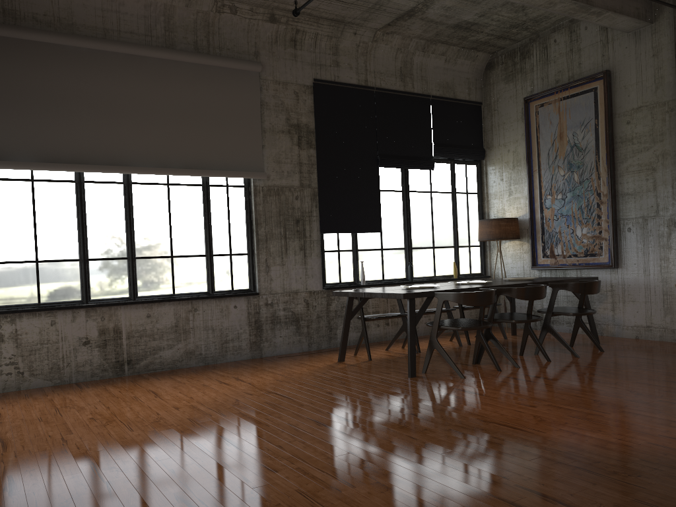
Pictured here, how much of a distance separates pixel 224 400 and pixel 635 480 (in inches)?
158

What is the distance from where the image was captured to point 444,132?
36.1 ft

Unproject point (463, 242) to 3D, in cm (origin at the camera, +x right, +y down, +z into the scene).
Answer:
(243, -58, 1133)

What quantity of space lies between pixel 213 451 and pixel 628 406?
3603 millimetres

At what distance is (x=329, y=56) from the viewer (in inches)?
381

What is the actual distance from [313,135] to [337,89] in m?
0.96

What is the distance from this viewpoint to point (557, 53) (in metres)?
10.0

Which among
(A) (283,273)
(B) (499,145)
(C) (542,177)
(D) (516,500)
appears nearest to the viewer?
(D) (516,500)

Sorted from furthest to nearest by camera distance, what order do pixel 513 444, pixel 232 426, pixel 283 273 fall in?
1. pixel 283 273
2. pixel 232 426
3. pixel 513 444

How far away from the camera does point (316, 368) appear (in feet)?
25.6

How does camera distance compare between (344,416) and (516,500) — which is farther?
(344,416)

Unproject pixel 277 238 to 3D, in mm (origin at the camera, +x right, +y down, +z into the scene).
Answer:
(-943, -527, 9139)

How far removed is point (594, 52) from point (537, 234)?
10.2 ft

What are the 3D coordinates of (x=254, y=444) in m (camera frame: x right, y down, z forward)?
(-0.65, 1.35, 4.59)

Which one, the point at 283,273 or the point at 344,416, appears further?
the point at 283,273

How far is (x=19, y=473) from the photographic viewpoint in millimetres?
4186

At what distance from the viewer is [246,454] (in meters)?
4.36

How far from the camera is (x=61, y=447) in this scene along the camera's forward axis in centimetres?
477

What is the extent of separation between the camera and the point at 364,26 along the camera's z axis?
9.62 meters

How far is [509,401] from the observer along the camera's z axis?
555 centimetres

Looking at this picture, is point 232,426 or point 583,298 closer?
point 232,426

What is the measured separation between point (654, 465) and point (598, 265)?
6256 millimetres

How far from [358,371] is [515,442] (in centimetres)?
331
